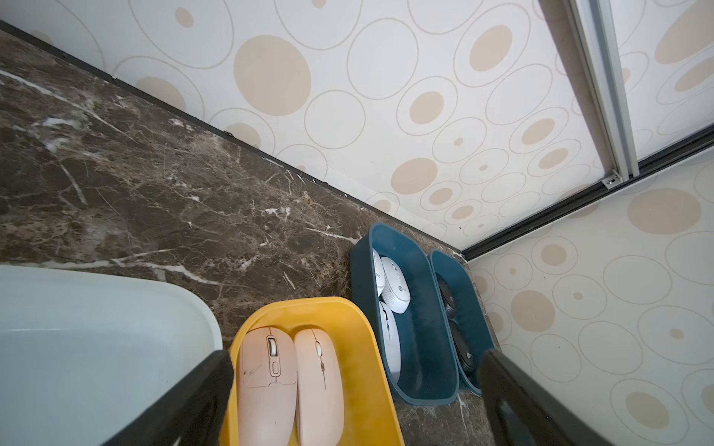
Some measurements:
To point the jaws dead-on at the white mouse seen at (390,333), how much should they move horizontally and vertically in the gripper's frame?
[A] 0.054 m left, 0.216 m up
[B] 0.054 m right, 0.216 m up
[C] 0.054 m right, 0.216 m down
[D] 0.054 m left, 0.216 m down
C
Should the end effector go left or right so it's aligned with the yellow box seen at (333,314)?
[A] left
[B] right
A
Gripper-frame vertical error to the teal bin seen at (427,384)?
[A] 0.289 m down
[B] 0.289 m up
A
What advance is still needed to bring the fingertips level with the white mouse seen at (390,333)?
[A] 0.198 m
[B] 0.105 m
A
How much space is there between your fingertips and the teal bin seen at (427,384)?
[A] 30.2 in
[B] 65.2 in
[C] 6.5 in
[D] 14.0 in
D
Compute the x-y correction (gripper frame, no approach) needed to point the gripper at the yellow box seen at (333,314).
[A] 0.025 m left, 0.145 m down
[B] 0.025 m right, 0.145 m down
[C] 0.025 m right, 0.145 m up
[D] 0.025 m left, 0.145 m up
A
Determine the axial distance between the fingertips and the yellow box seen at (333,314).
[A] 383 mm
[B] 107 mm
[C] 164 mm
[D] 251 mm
C
